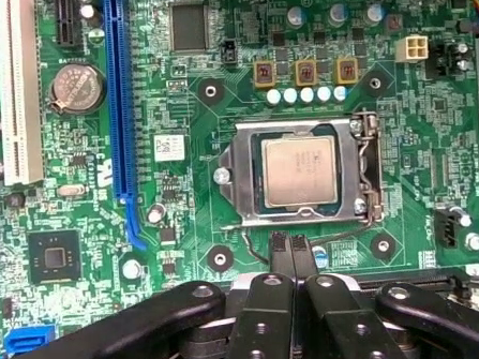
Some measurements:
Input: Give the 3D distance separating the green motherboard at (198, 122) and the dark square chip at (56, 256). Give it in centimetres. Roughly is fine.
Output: 9
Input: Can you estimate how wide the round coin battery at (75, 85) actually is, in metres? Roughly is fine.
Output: 0.02
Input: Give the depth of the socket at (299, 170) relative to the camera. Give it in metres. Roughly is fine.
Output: 0.19
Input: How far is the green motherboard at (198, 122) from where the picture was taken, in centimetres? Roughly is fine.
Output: 19
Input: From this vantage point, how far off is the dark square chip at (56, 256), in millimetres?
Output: 185
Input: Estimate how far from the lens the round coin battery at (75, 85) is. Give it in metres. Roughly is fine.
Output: 0.18
